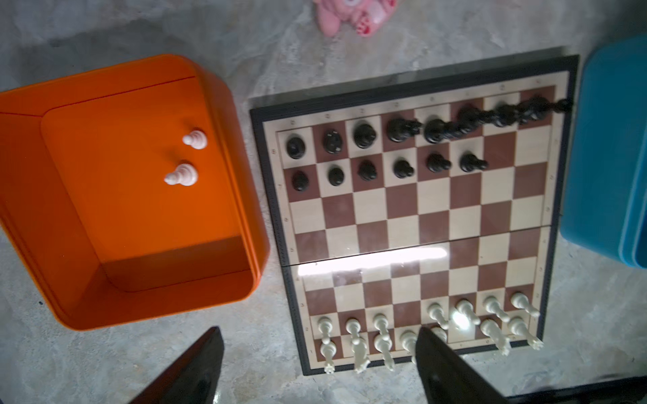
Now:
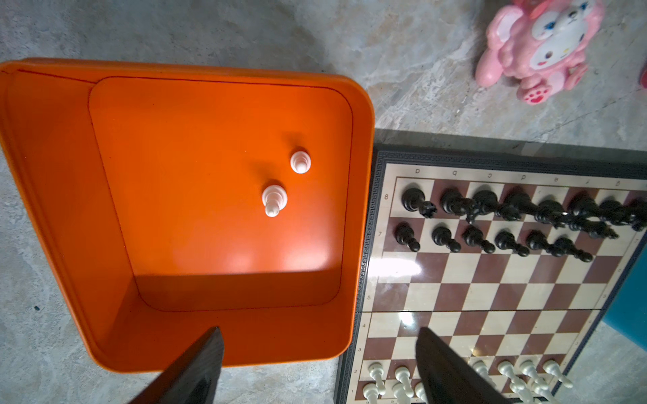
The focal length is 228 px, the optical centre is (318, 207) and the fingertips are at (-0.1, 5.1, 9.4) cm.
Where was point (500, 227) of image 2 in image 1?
[393, 157]
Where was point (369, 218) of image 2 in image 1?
[265, 174]
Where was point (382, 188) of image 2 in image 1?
[267, 144]
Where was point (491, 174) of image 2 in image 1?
[363, 109]
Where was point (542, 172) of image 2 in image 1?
[413, 95]
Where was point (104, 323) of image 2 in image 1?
[71, 297]
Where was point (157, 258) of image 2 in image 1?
[115, 245]
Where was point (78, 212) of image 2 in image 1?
[37, 210]
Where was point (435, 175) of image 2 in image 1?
[310, 122]
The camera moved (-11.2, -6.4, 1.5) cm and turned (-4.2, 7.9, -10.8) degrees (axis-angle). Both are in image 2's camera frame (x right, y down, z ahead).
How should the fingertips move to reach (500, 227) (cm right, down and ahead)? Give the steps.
Same point in image 1: (393, 157)
Lens distortion: small
Without the rotation = (393, 157) rotated by (4.2, -7.9, 10.8) degrees = (370, 153)
Parallax in x = 370 - 500 = -130 px
Pixels from centre = 370 - 318 = 52 px
Depth = (focal length * move right - pixels from centre * move ahead) / parallax = (228 * (-11.2) - 52 * 1.5) / (-130) = (-2553.6 - 78) / (-130) = -2631.6 / (-130) = 20.2 cm
Right of the camera: about 16.2 cm
Down from the camera: about 1.6 cm
From the fingertips = (right, down, depth) - fingertips = (16.2, 1.6, 20.2) - (-0.1, 5.1, 9.4) = (16.3, -3.5, 10.8) cm
Would closing now pinch that exact spot? no
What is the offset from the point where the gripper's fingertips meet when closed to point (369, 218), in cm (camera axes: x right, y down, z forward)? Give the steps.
Same point in image 1: (265, 174)
Lens distortion: small
Without the rotation = (265, 174) rotated by (4.2, -7.9, 10.8) degrees = (239, 142)
Parallax in x = 239 - 369 = -130 px
Pixels from centre = 239 - 318 = -79 px
Depth = (focal length * move right - pixels from centre * move ahead) / parallax = (228 * (-11.2) - (-79) * 1.5) / (-130) = (-2553.6 - (-118.5)) / (-130) = -2435.1 / (-130) = 18.7 cm
Right of the camera = (x - centre x) * depth / focal length = (369 - 318) * 18.7 / 228 = 4.2 cm
Down from the camera = (y - centre y) * depth / focal length = (218 - 207) * 18.7 / 228 = 0.9 cm
From the fingertips = (right, down, depth) - fingertips = (4.2, 0.9, 18.7) - (-0.1, 5.1, 9.4) = (4.3, -4.2, 9.3) cm
Would closing now pinch that exact spot? no
